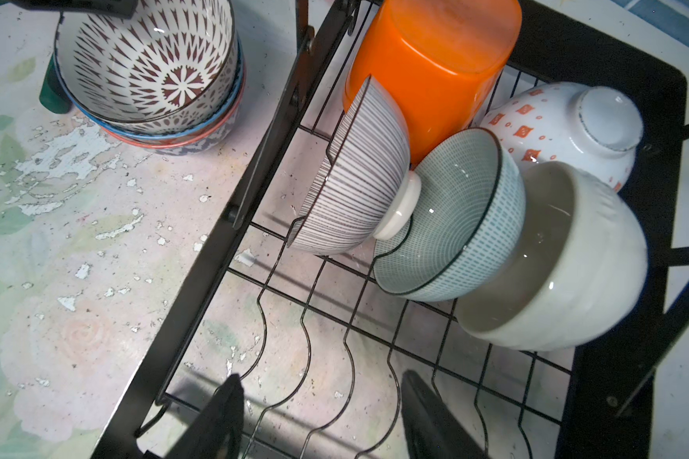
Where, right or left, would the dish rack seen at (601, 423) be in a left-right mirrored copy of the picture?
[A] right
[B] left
[B] left
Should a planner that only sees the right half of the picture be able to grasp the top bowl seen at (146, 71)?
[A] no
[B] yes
[A] no
